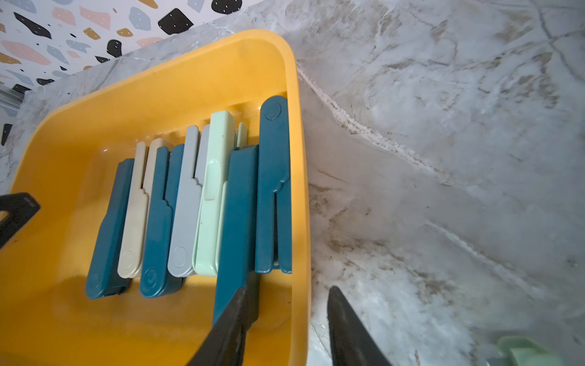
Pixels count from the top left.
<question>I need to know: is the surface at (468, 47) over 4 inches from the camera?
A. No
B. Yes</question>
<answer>B</answer>
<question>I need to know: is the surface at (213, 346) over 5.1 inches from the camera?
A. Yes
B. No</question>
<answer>B</answer>
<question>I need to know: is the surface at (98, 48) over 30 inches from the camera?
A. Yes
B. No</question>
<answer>B</answer>
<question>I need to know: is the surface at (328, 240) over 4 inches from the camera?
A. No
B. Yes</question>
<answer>B</answer>
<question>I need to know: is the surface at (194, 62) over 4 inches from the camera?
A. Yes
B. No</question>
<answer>A</answer>
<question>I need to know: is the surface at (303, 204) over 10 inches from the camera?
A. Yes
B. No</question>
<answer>B</answer>
